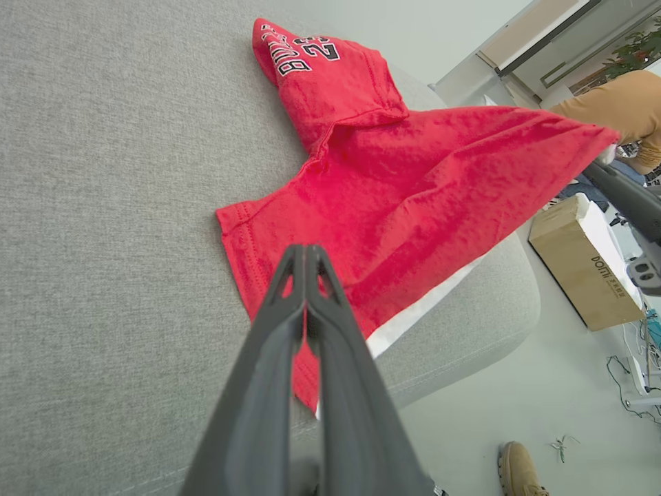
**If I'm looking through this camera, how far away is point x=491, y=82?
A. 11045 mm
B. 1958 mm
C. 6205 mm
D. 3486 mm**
D

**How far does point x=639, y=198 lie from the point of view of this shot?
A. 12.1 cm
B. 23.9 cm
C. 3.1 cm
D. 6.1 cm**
B

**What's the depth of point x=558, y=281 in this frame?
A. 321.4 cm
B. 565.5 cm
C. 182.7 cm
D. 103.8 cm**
C

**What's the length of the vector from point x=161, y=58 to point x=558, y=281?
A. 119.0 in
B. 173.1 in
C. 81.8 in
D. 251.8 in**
C

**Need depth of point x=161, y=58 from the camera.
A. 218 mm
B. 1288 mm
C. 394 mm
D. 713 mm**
A

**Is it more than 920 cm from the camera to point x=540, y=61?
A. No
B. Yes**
A

